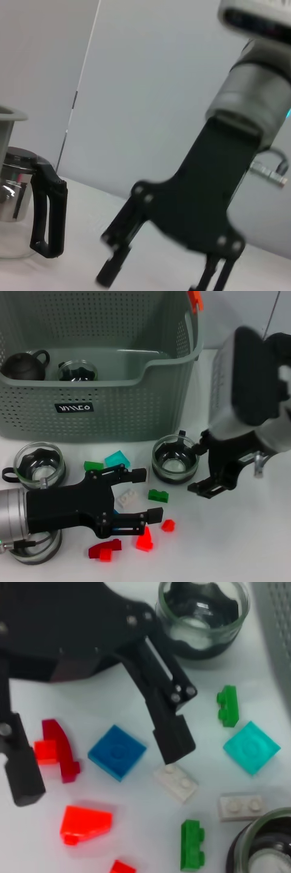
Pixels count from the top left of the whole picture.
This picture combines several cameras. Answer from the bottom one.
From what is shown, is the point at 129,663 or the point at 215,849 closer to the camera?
the point at 129,663

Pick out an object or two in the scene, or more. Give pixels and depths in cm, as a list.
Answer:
- blue block [116, 751]: 30.0 cm
- white block [175, 782]: 30.5 cm

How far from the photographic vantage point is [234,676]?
35.7 centimetres

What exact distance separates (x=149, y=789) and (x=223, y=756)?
2.60 inches

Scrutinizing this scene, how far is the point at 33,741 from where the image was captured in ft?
1.017

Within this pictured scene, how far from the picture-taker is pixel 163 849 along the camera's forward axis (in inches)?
11.19

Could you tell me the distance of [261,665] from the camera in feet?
1.196

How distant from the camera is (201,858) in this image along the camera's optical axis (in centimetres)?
27.4

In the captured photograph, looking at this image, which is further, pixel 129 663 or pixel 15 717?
pixel 129 663

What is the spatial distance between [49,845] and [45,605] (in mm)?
168

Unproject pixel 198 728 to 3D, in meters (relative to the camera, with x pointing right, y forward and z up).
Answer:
(0.043, 0.330, -0.001)

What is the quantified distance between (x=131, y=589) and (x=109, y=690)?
116 millimetres

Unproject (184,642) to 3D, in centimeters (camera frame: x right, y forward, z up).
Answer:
(3.2, 33.3, 7.0)

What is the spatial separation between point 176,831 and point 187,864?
28 mm

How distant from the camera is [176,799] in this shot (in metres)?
0.302

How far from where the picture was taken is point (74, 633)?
179 millimetres

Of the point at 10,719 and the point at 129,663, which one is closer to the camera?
the point at 10,719

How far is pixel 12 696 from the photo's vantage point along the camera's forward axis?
325 mm
